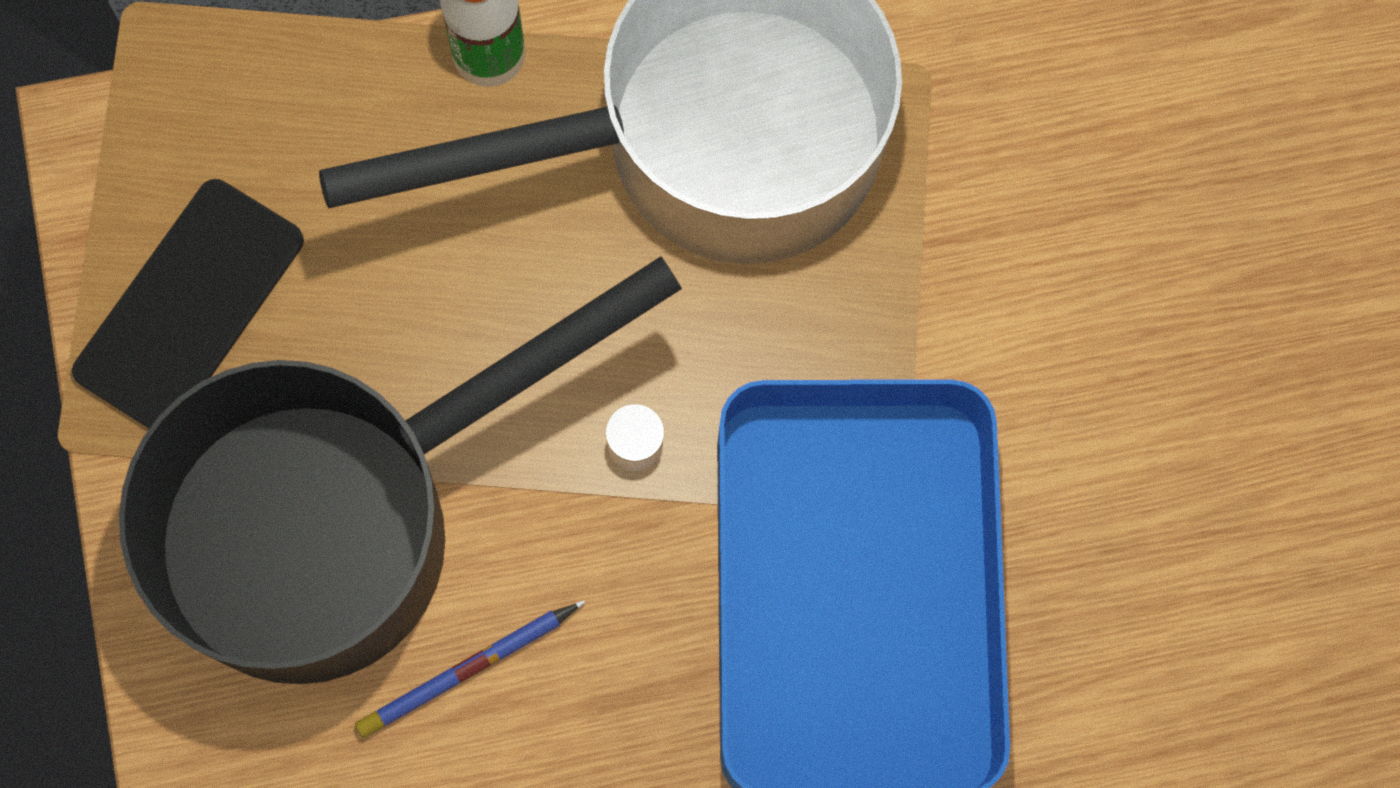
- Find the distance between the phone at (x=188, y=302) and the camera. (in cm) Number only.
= 133
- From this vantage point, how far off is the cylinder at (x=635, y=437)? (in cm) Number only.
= 129
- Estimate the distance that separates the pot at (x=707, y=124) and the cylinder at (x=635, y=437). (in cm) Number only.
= 21
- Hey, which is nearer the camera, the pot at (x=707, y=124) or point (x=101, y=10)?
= pot at (x=707, y=124)
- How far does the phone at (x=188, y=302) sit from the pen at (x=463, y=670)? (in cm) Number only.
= 28
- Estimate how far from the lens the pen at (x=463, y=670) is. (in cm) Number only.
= 128
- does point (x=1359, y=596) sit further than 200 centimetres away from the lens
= no
